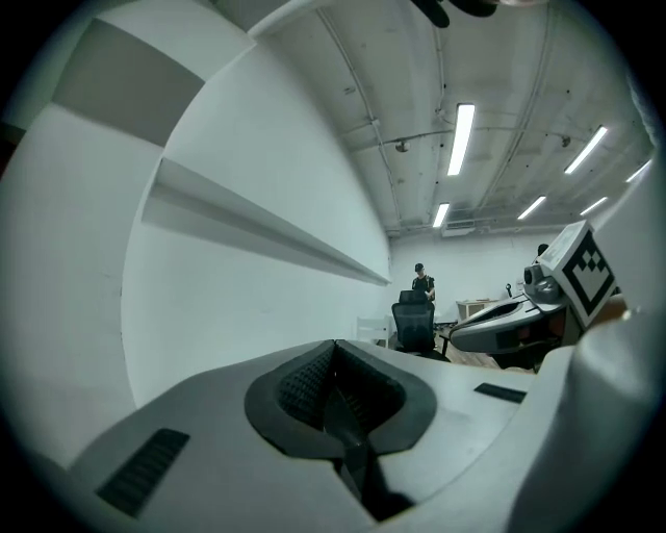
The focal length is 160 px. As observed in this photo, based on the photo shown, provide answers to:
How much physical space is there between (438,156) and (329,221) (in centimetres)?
276.6

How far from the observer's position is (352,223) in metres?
1.737

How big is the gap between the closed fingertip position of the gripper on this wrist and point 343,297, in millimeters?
1672

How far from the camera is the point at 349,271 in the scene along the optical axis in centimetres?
197.6

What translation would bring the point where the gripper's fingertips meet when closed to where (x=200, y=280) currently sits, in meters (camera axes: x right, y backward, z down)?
(-0.501, -0.373, 0.006)

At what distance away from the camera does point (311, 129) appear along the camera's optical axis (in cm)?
105.6

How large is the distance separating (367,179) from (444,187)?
2.028 metres

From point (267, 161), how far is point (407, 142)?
2020 mm

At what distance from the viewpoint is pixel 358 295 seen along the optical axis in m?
2.280

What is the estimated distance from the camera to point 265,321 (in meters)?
0.754

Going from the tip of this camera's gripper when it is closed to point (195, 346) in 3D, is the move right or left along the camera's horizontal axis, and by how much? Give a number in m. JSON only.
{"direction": "left", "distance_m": 0.512}

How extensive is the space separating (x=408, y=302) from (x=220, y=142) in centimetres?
221.8

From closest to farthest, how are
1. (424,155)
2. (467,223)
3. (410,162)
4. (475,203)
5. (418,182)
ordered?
1. (424,155)
2. (410,162)
3. (418,182)
4. (475,203)
5. (467,223)

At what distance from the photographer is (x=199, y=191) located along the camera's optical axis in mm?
433

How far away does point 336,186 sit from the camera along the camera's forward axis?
1.426m

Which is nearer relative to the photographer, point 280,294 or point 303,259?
point 280,294

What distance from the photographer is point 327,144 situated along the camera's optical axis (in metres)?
1.320

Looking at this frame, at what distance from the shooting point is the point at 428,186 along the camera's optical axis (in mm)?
3071

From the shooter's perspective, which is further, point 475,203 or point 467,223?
point 467,223

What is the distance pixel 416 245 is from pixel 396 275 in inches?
49.05

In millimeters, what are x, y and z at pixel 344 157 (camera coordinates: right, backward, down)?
(157, -1797, -1383)

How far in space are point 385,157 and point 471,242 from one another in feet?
14.758

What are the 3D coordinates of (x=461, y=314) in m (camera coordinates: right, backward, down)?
(4.000, -3.960, 1.566)

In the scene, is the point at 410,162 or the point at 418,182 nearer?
the point at 410,162

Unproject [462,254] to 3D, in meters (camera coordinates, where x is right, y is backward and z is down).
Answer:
(4.277, -4.316, -0.334)

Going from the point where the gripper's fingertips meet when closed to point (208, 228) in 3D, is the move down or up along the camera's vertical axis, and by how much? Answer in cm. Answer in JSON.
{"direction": "up", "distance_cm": 19.7}

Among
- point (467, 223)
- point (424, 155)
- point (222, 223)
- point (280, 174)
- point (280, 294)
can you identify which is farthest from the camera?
point (467, 223)
